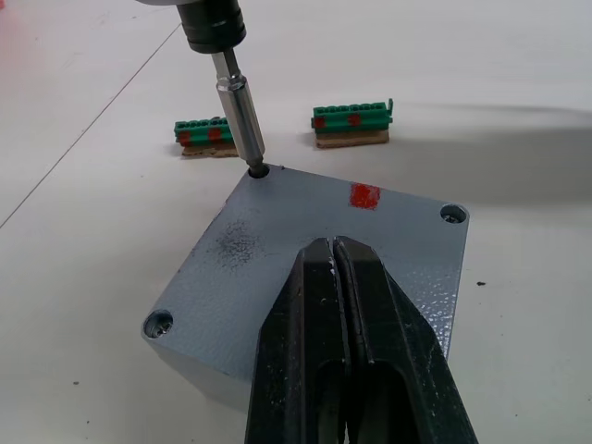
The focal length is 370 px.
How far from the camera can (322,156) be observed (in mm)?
220

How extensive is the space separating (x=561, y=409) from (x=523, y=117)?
0.565 ft

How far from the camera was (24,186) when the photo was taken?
0.229 metres

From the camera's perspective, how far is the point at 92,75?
0.312 metres

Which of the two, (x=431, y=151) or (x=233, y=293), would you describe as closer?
(x=233, y=293)

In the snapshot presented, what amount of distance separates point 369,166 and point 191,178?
106 mm

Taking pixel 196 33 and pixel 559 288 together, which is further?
pixel 559 288

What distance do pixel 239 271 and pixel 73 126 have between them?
234 mm

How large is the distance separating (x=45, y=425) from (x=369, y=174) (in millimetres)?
187

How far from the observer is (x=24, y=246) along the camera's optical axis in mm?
197

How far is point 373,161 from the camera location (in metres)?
0.213

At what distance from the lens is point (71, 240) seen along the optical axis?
7.72 inches

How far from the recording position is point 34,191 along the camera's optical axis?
0.737ft

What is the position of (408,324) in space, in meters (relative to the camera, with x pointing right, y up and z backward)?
(0.020, -0.019, -0.066)

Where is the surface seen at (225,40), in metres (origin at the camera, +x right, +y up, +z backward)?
(-0.017, 0.044, -0.088)

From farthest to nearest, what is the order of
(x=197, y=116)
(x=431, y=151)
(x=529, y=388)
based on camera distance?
(x=197, y=116), (x=431, y=151), (x=529, y=388)

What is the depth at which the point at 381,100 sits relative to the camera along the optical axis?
251mm

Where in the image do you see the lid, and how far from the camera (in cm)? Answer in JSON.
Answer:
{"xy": [287, 222], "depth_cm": 11.2}
